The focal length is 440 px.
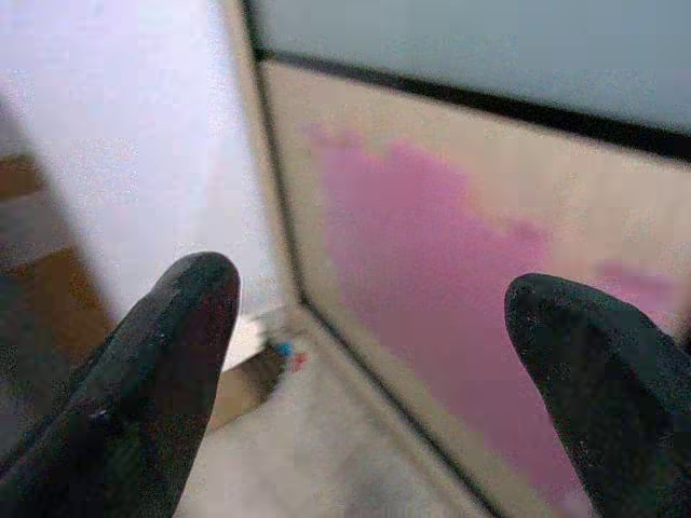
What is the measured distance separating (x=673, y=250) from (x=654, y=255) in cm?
1.2

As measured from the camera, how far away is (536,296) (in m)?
0.09

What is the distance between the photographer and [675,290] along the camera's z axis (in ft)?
0.99

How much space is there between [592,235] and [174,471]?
35.3cm

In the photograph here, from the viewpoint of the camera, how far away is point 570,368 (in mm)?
79

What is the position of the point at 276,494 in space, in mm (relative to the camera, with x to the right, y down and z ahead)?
(-136, 456, 844)

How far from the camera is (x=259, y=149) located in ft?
3.00

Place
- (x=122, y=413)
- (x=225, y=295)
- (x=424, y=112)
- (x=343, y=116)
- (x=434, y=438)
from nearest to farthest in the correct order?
(x=122, y=413)
(x=225, y=295)
(x=424, y=112)
(x=343, y=116)
(x=434, y=438)

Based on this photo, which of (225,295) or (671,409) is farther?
(225,295)

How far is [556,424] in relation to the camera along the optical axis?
0.279ft

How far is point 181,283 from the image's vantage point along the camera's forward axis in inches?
3.20

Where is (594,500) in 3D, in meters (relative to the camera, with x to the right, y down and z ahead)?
(0.042, 0.041, 0.075)

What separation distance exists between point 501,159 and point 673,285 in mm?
165

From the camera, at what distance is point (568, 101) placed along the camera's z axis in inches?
12.88

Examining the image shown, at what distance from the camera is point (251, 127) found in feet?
2.95

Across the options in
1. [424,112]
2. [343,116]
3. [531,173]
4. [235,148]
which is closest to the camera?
[531,173]

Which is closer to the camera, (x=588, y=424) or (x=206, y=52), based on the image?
(x=588, y=424)

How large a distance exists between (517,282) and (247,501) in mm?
905

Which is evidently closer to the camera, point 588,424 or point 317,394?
point 588,424

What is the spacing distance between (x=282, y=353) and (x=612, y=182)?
3.034ft

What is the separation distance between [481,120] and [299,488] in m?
0.76

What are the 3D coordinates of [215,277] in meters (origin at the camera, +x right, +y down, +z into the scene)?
(-0.026, 0.004, 0.088)

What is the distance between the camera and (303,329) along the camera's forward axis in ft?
3.73
